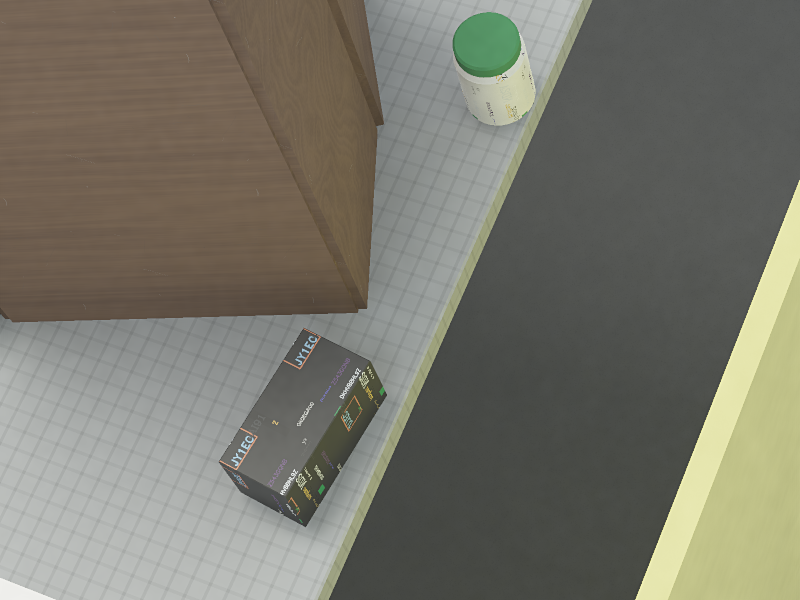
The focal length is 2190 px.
[request] What depth would a depth sensor at the camera report for the box at pixel [304, 427]? Use a full sentence.
[reply] The box at pixel [304, 427] lies at roughly 5.6 feet from the camera.
[request] Is the surface at [305, 381] or the surface at [104, 7] the nearer one? Use a full sentence.
[reply] Of the surface at [305, 381] and the surface at [104, 7], the camera is closer to the surface at [104, 7].
[request] I need to know which is nearer the camera, the surface at [647, 444] or the jar at pixel [493, 68]. Use a full sentence.
[reply] Out of the surface at [647, 444] and the jar at pixel [493, 68], closest to the camera is the jar at pixel [493, 68].
